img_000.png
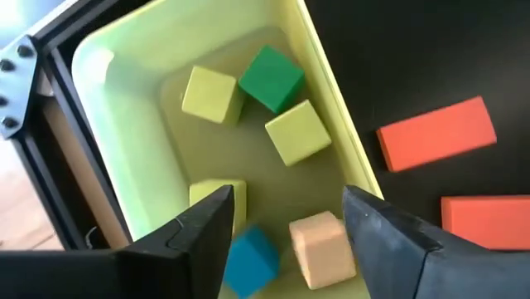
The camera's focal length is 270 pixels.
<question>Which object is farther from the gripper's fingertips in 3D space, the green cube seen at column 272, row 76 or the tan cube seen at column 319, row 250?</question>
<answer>the green cube</answer>
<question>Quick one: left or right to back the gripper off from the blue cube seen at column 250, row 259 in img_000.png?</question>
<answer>right</answer>
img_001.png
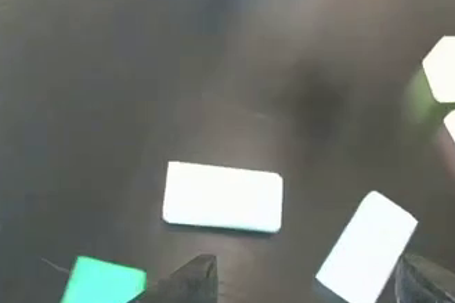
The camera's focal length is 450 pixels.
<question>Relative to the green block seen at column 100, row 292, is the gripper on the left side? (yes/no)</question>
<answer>no</answer>
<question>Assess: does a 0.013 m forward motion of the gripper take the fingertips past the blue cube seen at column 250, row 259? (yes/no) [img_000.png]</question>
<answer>no</answer>
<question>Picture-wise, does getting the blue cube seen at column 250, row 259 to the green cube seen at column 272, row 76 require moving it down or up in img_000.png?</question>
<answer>up</answer>
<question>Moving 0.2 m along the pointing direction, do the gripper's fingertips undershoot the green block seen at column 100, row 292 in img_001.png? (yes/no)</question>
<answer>no</answer>
